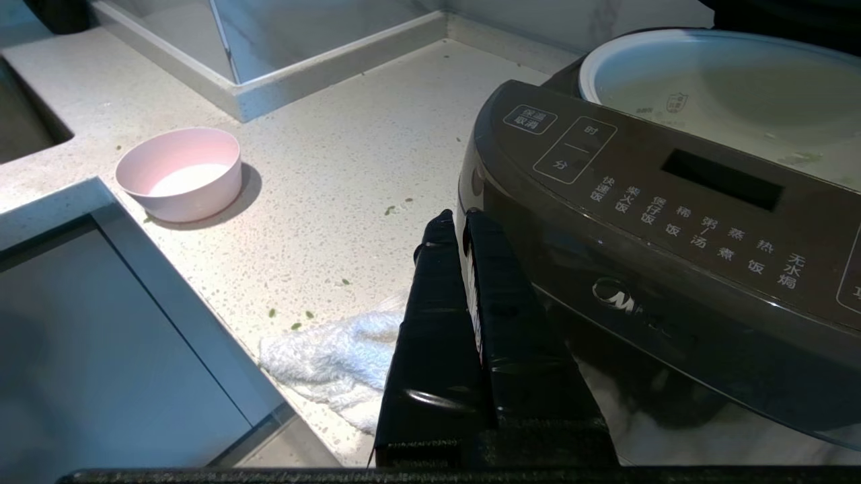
Would the bowl located at (180, 169) be too wide for fingers opened to 26 cm? No.
Along the camera's depth axis, is the white towel located at (327, 360) farther or closer than the bowl located at (180, 169)? Closer.
To bring the rice cooker to the white towel located at (327, 360), should the robot move it toward the left or the right side of the image? Left.
Depth from the camera, the bowl located at (180, 169) as reference: is the rice cooker farther or closer? Closer.
Considering only the image's vertical axis, to reach the rice cooker, which way does the white towel located at (327, 360) need to move? Up.
In image coordinates, is the rice cooker located right or left of the bowl located at (180, 169)? Right.
can you tell me if the bowl located at (180, 169) is down or up from the white towel located at (327, 360) in the picture? Up.
